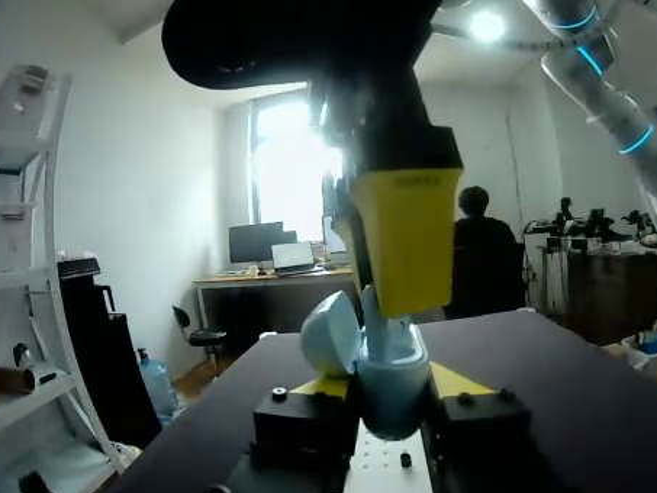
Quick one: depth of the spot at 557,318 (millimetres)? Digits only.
1786
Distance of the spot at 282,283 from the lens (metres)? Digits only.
2.170
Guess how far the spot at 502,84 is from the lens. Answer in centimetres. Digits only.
251.7
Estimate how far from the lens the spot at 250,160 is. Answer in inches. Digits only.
121.3
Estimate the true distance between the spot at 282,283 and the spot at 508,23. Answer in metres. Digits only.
2.624
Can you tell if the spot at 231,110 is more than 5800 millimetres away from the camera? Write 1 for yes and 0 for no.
0
